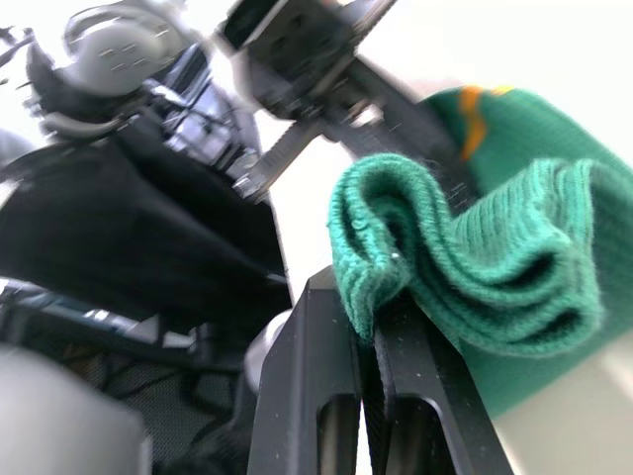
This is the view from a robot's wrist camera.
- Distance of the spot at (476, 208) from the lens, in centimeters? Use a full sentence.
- From where the picture was taken, the spot at (476, 208) is about 7.9 cm away.
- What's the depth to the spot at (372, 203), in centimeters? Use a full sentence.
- The distance from the camera to the spot at (372, 203) is 7.4 cm.
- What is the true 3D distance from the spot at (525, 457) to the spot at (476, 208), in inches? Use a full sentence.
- The distance from the spot at (525, 457) to the spot at (476, 208) is 3.5 in.
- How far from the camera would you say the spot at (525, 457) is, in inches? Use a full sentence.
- The distance between the lens and the spot at (525, 457) is 4.6 in.
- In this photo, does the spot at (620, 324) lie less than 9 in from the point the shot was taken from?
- yep
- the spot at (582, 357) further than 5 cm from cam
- yep
